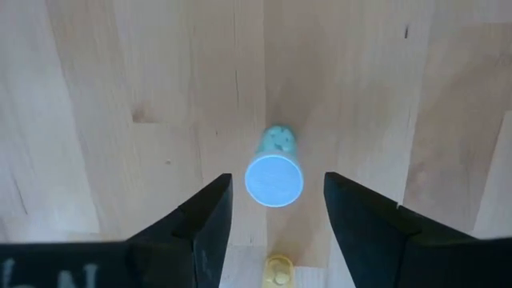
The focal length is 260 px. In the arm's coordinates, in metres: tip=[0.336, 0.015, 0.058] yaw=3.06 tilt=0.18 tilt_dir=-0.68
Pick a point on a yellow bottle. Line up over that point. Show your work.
Yellow bottle: at (278, 271)
Where the gripper would land: (280, 181)
Offset right in the image ≈ -0.001 m
Offset up in the image ≈ -0.096 m
Image right, in the arm's axes = (cos(yaw), sin(yaw)) = (cos(3.06), sin(3.06)) = (-0.997, 0.082)
Image up, in the arm's axes = (-sin(yaw), cos(yaw)) = (-0.082, -0.997)
Move = offset right × image right + offset up × image up = -0.001 × (-0.997, 0.082) + (-0.096) × (-0.082, -0.997) = (0.009, 0.096) m
Goal = tip + move = (0.336, 0.015) + (0.009, 0.096) = (0.345, 0.111) m
Length of the move = √(0.009² + 0.096²) = 0.096 m
Already lined up (within 0.02 m)? 0.096 ≥ 0.02, so no
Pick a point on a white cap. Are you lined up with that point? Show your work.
White cap: at (273, 179)
Where the gripper would land: (280, 181)
Offset right in the image ≈ -0.003 m
Offset up in the image ≈ 0.001 m
Image right, in the arm's axes = (cos(yaw), sin(yaw)) = (cos(3.06), sin(3.06)) = (-0.997, 0.082)
Image up, in the arm's axes = (-sin(yaw), cos(yaw)) = (-0.082, -0.997)
Move = offset right × image right + offset up × image up = -0.003 × (-0.997, 0.082) + 0.001 × (-0.082, -0.997) = (0.003, -0.001) m
Goal = tip + move = (0.336, 0.015) + (0.003, -0.001) = (0.339, 0.014) m
Length of the move = √(0.003² + (-0.001)²) = 0.003 m
Lined up (within 0.02 m)? 0.003 < 0.02, so yes
